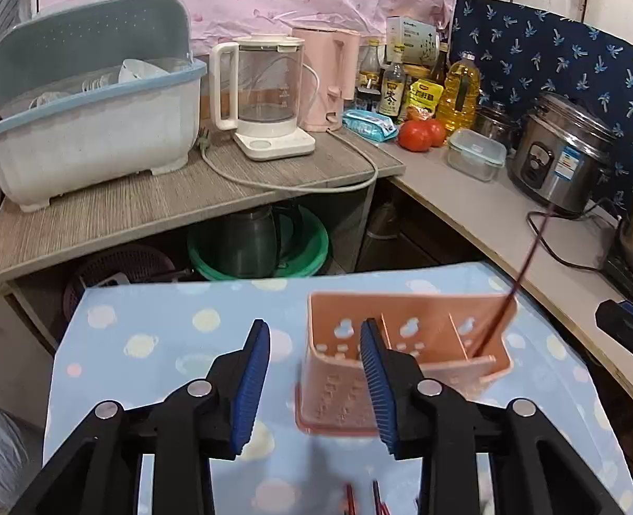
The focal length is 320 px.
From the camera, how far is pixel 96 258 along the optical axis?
2.208ft

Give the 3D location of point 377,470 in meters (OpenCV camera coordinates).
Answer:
(0.060, 0.209, 0.261)

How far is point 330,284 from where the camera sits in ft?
1.475

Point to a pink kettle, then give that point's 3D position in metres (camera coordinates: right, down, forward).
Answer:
[325,77], at (0.021, -0.387, 0.617)

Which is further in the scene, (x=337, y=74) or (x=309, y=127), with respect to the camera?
(x=309, y=127)

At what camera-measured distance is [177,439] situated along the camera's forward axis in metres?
0.059

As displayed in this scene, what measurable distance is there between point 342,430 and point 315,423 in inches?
1.18

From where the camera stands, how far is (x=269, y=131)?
58.1 centimetres

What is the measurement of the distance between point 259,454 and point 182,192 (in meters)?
0.390

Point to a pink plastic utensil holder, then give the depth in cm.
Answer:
(422, 347), 28.6 cm

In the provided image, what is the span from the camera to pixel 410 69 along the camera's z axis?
91.8cm

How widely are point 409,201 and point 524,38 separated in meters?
0.726

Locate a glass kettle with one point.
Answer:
(266,96)

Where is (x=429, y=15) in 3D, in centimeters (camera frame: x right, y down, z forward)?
(41.6, -87.1, 87.5)

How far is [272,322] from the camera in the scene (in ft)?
1.274

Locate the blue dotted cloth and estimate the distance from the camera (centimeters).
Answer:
(146,363), 31.7 centimeters

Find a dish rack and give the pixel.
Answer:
[93,134]

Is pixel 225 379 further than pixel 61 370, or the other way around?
pixel 61 370

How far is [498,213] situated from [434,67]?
0.691 meters

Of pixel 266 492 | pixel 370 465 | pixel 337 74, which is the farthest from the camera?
pixel 337 74

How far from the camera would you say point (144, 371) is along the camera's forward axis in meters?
0.309

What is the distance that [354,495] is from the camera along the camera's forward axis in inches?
9.47
